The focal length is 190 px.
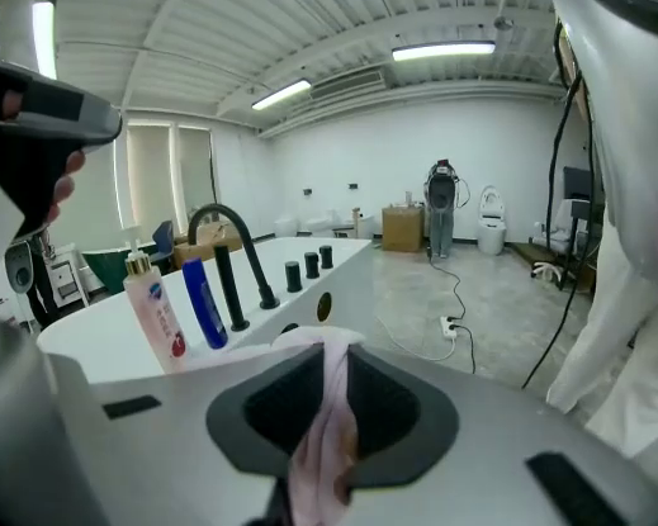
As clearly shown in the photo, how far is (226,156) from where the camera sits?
3.560 m

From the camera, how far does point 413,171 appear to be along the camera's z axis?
296.6 centimetres

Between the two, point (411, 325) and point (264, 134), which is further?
point (264, 134)

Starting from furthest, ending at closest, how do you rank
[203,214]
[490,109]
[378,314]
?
[490,109] > [378,314] > [203,214]

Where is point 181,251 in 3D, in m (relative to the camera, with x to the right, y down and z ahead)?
(-1.827, -0.121, 2.067)

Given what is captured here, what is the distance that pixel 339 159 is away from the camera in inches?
141.58

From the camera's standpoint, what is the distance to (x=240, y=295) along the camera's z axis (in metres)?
0.567

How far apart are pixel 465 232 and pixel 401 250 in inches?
52.10

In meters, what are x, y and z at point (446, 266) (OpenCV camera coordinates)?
(1.424, 0.059, 2.082)

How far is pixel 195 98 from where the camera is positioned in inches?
90.54

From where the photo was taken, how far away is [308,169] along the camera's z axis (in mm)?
4032

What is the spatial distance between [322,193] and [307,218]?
753mm

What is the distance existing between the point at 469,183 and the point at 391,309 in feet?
8.972

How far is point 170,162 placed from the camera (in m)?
2.710

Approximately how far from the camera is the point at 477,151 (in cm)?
229.5

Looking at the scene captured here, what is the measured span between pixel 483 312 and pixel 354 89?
3.524 meters

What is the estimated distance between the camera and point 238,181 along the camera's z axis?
391.8 cm

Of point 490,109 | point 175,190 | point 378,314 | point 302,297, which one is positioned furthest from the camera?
point 175,190

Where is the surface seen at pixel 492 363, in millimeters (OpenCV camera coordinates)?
(859, 551, 759)

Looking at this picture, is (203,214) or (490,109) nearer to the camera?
(203,214)

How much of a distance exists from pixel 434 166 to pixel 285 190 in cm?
353.0

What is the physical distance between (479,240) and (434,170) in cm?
141.6

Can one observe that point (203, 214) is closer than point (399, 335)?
Yes
